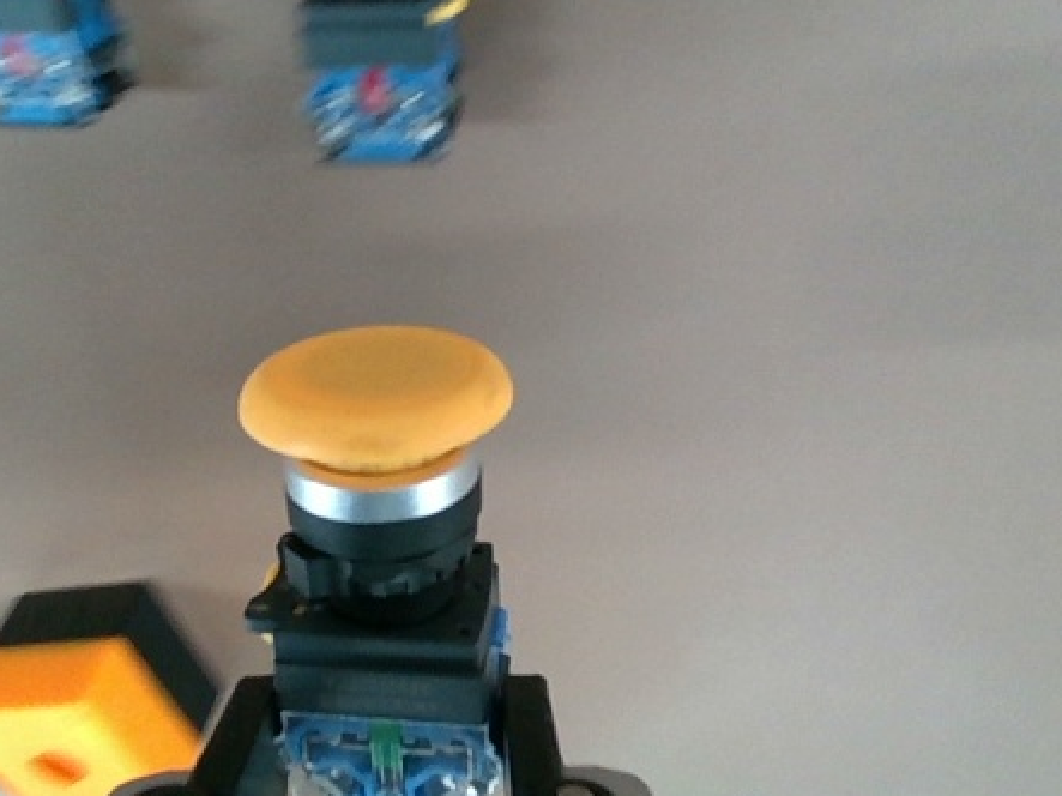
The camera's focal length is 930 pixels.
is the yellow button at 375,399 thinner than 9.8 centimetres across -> yes
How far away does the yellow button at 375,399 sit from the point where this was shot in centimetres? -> Roughly 13 centimetres from the viewpoint.
